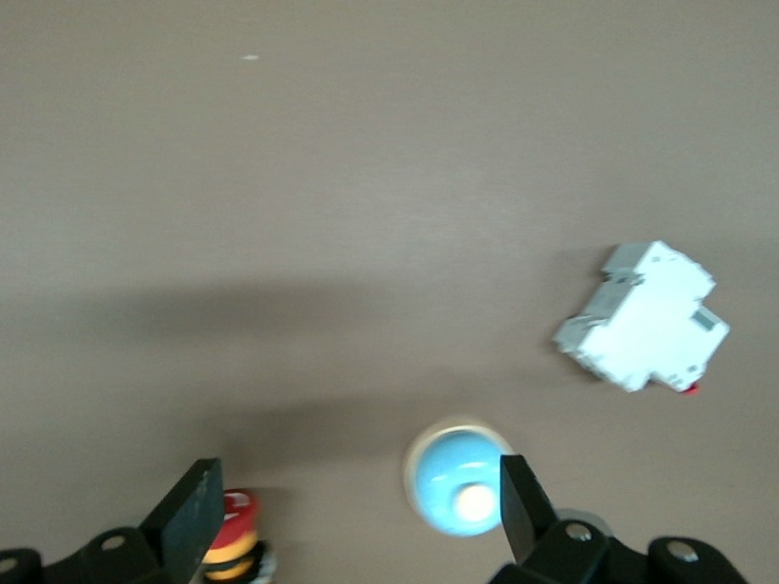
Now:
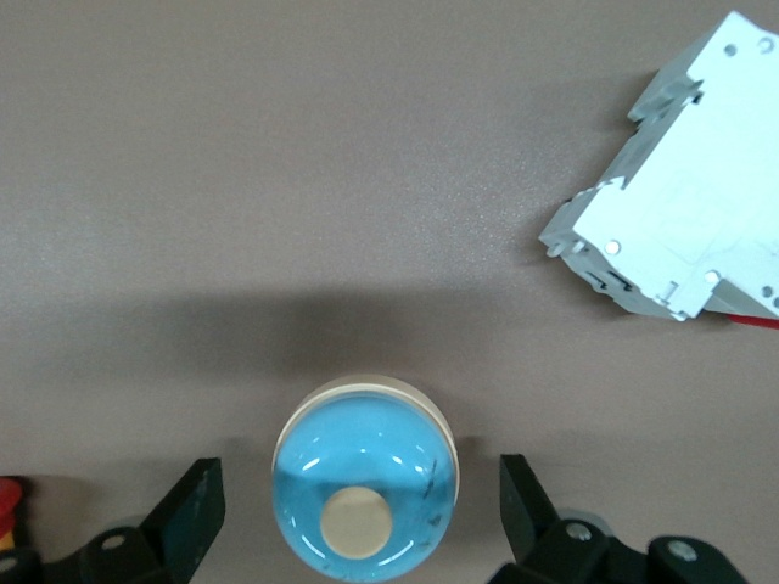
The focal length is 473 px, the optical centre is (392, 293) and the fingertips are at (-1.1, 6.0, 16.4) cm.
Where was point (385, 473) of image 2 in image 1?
[483, 476]
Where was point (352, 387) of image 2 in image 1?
[452, 428]
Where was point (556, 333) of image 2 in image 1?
[560, 391]
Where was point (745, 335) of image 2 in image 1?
[660, 395]
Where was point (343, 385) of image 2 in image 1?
[444, 425]
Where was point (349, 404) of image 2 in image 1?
[454, 438]
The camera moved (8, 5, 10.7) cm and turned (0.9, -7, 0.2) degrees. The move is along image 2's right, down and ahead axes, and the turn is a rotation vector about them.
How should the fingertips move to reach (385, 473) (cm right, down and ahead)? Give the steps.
In image 1: (483, 476)
Lens distortion: small
Corrected for the turn = (483, 476) rotated by (-0.9, 7, -0.2) degrees = (546, 490)
Parallax in x = 546 - 385 = 161 px
Pixels from centre = 546 - 392 = 154 px
Depth = (focal length × move right - pixels from centre × move ahead) / parallax = (473 × 8 - 154 × 10.7) / 161 = (3784 - 1647.8) / 161 = 2136.2 / 161 = 13.3 cm
Right of the camera = (x - centre x) × depth / focal length = (385 - 392) × 13.3 / 473 = -0.2 cm
Down from the camera = (y - centre y) × depth / focal length = (473 - 293) × 13.3 / 473 = 5.1 cm
From the fingertips = (right, down, depth) - fingertips = (-0.2, 5.1, 13.3) - (-1.1, 6.0, 16.4) = (0.9, -0.9, -3.1) cm
Between the fingers? maybe
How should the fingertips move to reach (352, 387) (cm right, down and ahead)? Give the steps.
In image 1: (452, 428)
Lens distortion: small
Corrected for the turn = (452, 428) rotated by (-0.9, 7, -0.2) degrees = (513, 439)
Parallax in x = 513 - 352 = 161 px
Pixels from centre = 513 - 392 = 121 px
Depth = (focal length × move right - pixels from centre × move ahead) / parallax = (473 × 8 - 121 × 10.7) / 161 = (3784 - 1294.7) / 161 = 2489.3 / 161 = 15.5 cm
Right of the camera = (x - centre x) × depth / focal length = (352 - 392) × 15.5 / 473 = -1.3 cm
Down from the camera = (y - centre y) × depth / focal length = (387 - 293) × 15.5 / 473 = 3.1 cm
From the fingertips = (right, down, depth) - fingertips = (-1.3, 3.1, 15.5) - (-1.1, 6.0, 16.4) = (-0.2, -2.9, -0.9) cm
Between the fingers? no
